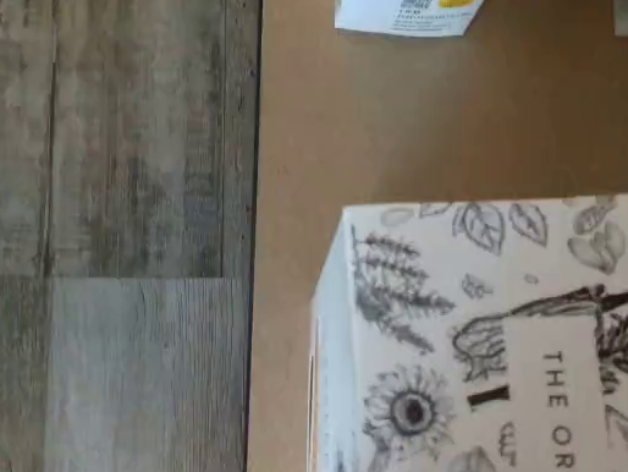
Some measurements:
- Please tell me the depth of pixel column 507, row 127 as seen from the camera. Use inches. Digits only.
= 12.7
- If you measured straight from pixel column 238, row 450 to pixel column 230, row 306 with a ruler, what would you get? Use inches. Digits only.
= 2.8
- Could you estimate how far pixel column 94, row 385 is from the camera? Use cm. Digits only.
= 36.3
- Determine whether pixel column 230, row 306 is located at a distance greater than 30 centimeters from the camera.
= Yes
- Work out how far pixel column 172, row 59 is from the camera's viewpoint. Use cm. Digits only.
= 39.5
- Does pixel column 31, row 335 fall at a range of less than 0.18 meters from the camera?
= No
